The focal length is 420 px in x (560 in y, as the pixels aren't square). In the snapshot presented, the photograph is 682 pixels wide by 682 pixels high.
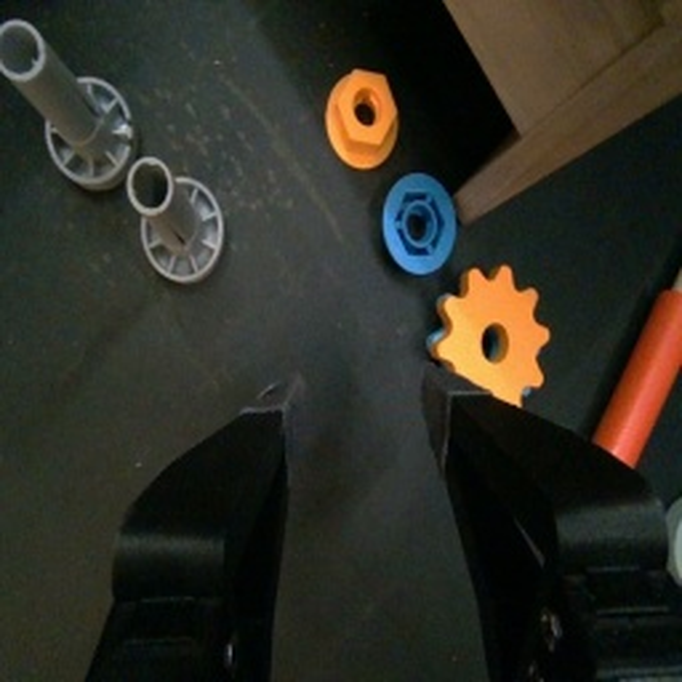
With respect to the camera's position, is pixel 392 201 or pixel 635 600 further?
pixel 392 201

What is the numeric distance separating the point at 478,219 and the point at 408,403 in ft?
0.239

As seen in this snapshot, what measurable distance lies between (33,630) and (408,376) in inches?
6.71

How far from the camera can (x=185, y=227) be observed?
14.6cm

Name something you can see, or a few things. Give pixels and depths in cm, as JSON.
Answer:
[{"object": "wooden box", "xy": [574, 67], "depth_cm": 11.2}, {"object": "blue gear", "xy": [419, 222], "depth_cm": 18.7}, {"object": "orange gear", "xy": [494, 329], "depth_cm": 18.6}]

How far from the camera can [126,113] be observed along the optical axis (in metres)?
0.163

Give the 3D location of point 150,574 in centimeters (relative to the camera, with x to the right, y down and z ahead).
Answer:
(-3.3, 3.0, 7.0)

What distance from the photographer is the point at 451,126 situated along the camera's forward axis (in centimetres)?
19.5

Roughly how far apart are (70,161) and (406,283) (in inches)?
5.53

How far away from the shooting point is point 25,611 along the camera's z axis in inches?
6.41

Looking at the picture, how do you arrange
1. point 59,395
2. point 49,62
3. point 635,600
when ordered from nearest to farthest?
point 635,600, point 49,62, point 59,395

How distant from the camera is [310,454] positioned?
18.2cm

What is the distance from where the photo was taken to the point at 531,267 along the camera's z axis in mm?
201

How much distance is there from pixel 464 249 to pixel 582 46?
0.093m

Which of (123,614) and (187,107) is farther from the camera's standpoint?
(187,107)

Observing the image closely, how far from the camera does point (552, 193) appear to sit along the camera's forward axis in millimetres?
204

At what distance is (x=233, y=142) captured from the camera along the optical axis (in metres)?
0.178

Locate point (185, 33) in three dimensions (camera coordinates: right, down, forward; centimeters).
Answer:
(-6.7, -9.7, 17.6)
